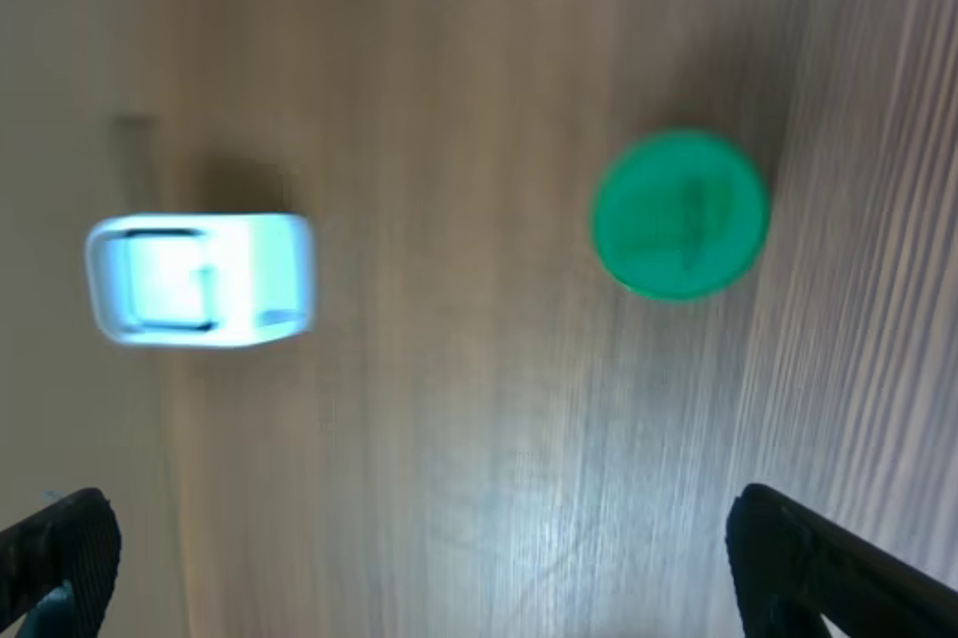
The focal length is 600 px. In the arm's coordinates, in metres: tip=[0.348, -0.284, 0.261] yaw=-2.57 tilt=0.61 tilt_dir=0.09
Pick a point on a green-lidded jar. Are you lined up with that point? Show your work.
Green-lidded jar: pixel (679, 208)
Going straight down, the gripper lands at: (687, 294)
Error right in the image ≈ 0.006 m
Error up in the image ≈ 0.047 m
Image right, in the arm's axes = (cos(yaw), sin(yaw)) = (cos(-2.57), sin(-2.57)) = (-0.841, -0.541)
Image up, in the arm's axes = (-sin(yaw), cos(yaw)) = (0.541, -0.841)
Move = error right · image right + error up · image up = 0.006 · (-0.841, -0.541) + 0.047 · (0.541, -0.841) = (0.020, -0.043) m
New position = tip + move = (0.348, -0.284) + (0.020, -0.043) = (0.368, -0.327) m
Length of the move = √(0.020² + (-0.043)²) = 0.047 m
Lined up (within 0.02 m)? 0.047 ≥ 0.02, so no
